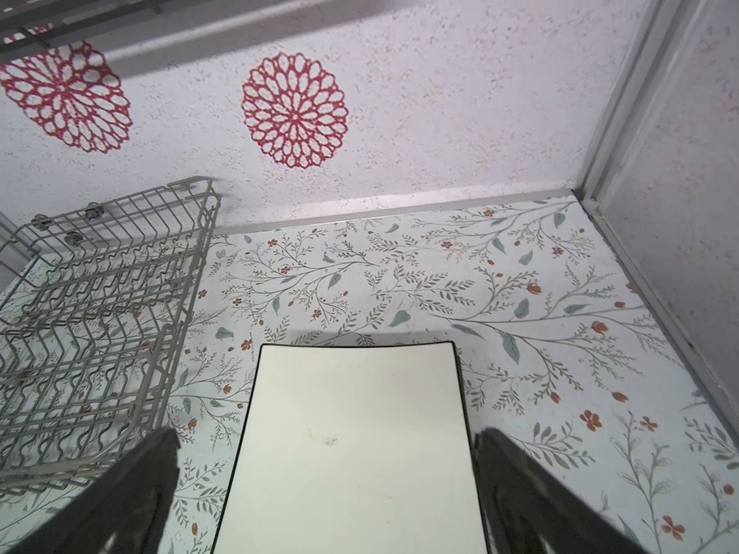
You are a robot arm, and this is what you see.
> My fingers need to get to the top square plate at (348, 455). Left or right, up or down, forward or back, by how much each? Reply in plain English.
Should be 0.9 inches to the right, 8.2 inches down and 5.4 inches forward.
